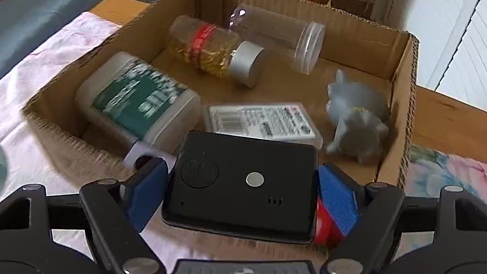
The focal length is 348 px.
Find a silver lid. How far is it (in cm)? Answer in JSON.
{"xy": [247, 64], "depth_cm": 29.9}
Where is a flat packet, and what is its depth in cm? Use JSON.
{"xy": [265, 124], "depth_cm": 26.7}
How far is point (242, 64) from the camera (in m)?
0.300
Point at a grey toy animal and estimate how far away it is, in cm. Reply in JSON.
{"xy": [358, 128], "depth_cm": 23.6}
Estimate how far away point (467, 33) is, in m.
0.586
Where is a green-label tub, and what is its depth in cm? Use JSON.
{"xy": [137, 98], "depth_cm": 24.9}
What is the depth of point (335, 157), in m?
0.266
